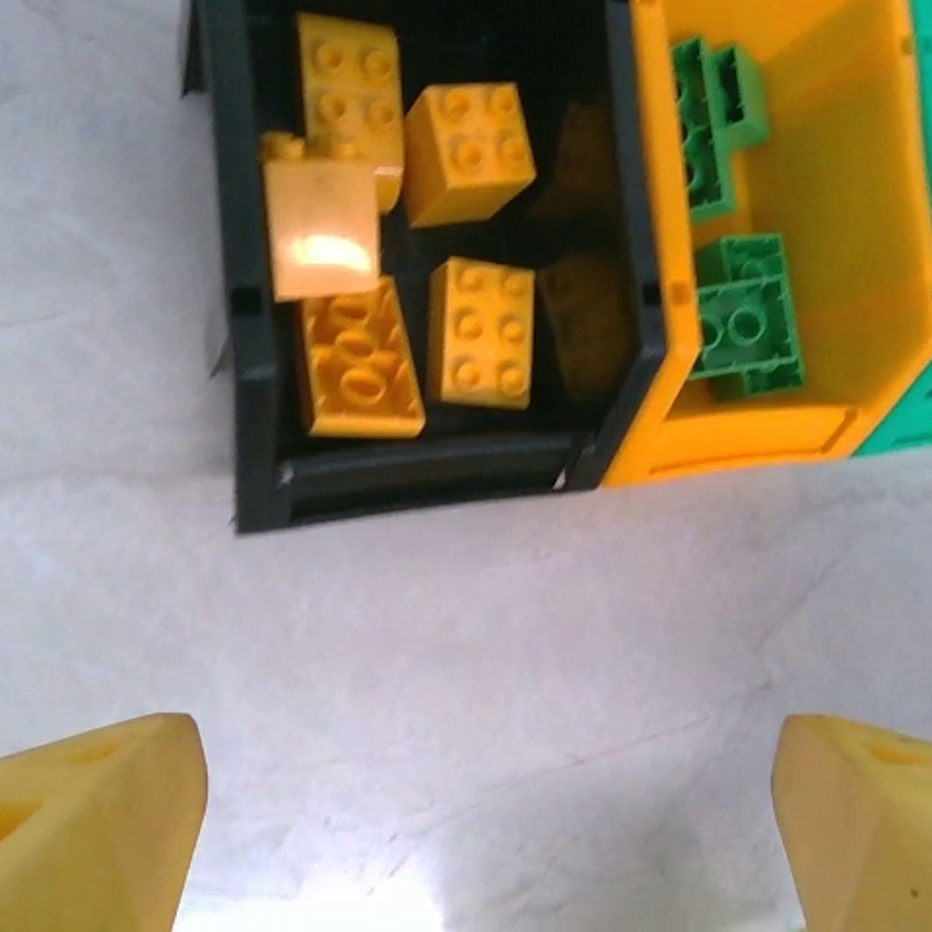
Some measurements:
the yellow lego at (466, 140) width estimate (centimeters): 4.0
